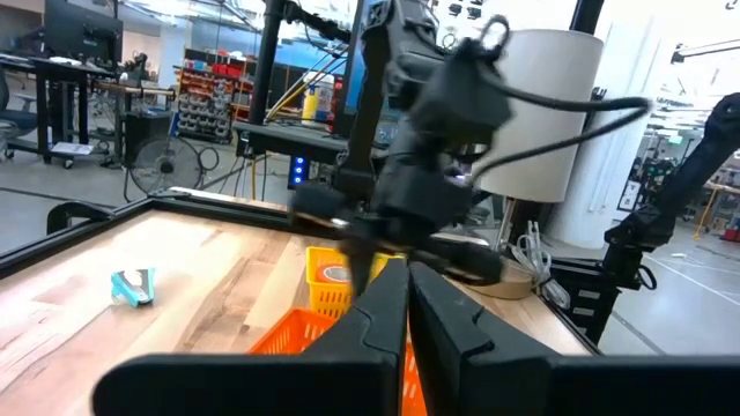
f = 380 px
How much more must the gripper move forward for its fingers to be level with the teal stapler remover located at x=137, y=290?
0.271 m
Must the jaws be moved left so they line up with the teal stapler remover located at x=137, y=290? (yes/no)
yes
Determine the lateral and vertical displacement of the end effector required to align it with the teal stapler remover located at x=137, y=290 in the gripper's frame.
left: 0.282 m, down: 0.175 m
